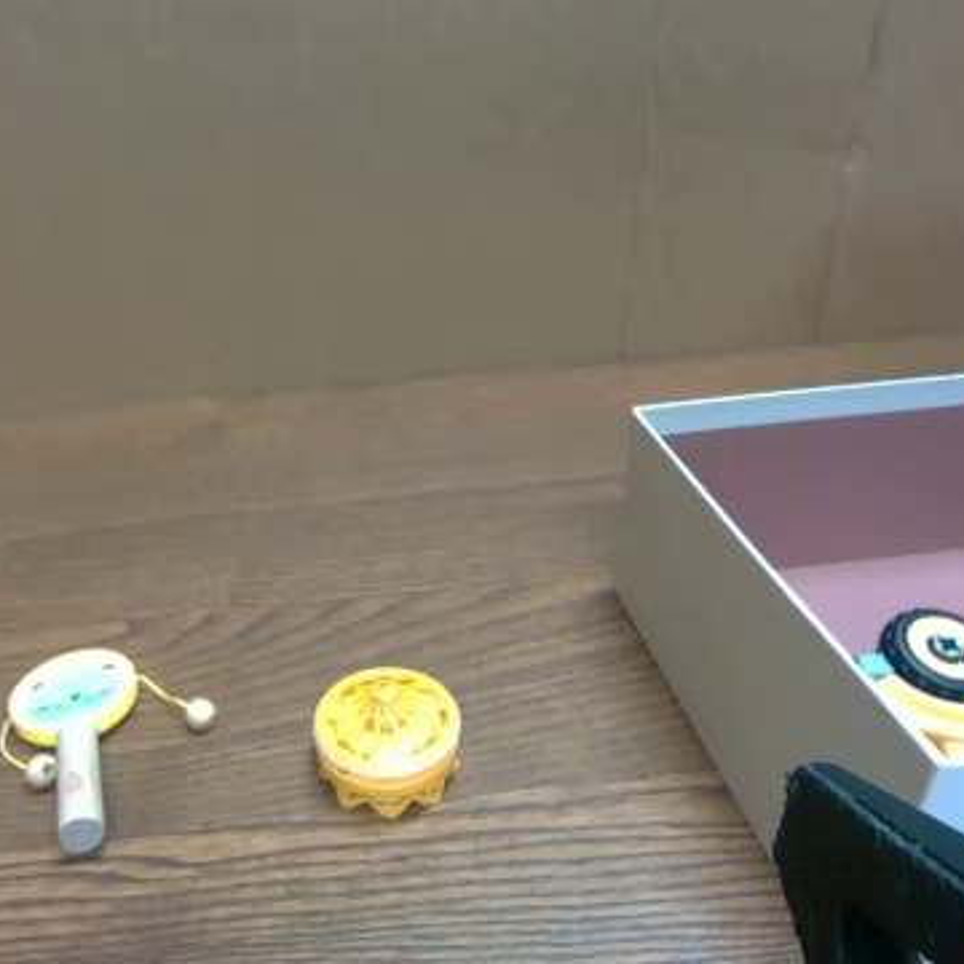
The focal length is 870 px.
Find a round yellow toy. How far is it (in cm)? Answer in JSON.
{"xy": [386, 724], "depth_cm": 30.4}
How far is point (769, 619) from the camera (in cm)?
25.4
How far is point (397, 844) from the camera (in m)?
0.287
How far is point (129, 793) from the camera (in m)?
0.312
